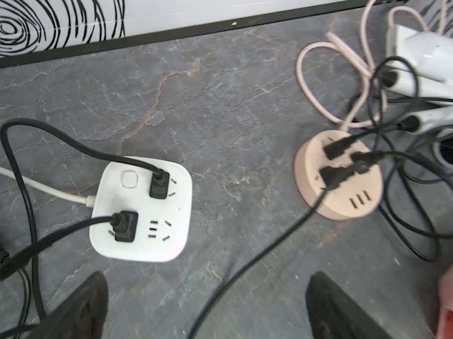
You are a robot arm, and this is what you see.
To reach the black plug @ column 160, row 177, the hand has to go left.
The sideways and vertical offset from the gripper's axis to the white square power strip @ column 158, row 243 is 5.1 centimeters to the left and 11.2 centimeters down.
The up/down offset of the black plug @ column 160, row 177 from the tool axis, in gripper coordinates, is 6.2 centimeters down.
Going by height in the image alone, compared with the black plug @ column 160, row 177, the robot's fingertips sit lower.
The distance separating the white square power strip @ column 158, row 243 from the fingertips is 16.9 centimeters.
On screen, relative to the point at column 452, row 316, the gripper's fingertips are higher.
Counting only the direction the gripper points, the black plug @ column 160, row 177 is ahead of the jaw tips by 15.2 centimeters.
